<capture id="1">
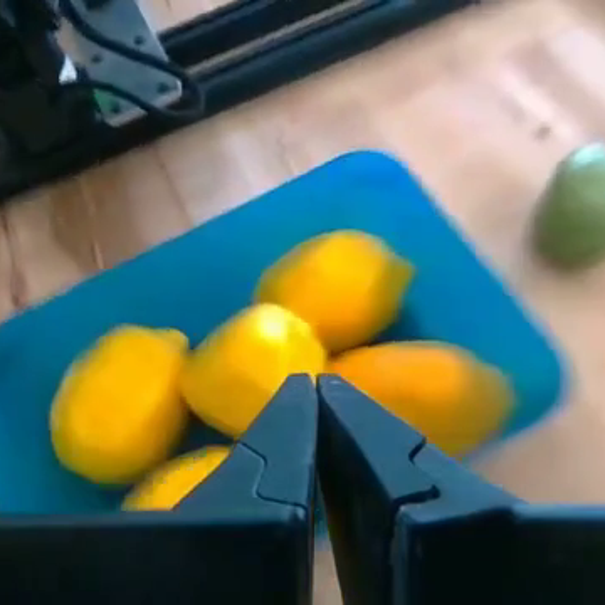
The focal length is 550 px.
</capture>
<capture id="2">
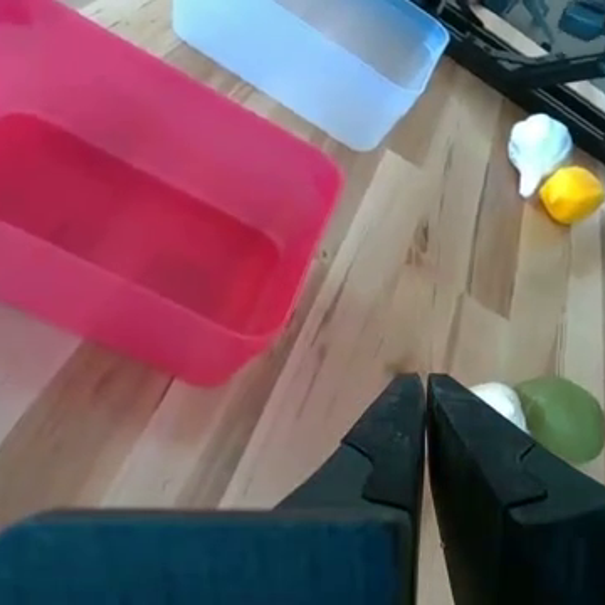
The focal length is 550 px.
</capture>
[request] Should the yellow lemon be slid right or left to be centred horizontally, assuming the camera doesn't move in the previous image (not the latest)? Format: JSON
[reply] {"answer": "right"}
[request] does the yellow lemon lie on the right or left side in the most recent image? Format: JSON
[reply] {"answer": "right"}
